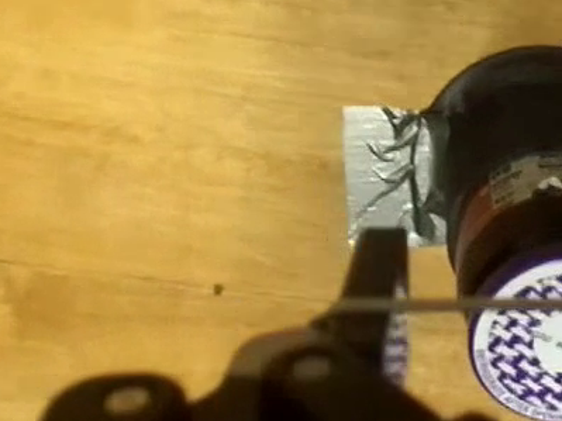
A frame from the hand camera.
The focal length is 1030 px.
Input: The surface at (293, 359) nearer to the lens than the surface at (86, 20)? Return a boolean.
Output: true
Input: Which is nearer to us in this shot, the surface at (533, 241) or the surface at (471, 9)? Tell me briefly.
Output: The surface at (533, 241) sits closer.
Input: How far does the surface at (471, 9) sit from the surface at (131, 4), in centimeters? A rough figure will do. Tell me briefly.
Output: 14 cm
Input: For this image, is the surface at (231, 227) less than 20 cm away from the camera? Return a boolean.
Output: false
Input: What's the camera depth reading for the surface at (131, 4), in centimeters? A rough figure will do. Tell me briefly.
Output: Looks like 43 cm.
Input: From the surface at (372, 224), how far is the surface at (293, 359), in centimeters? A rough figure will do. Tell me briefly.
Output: approx 34 cm
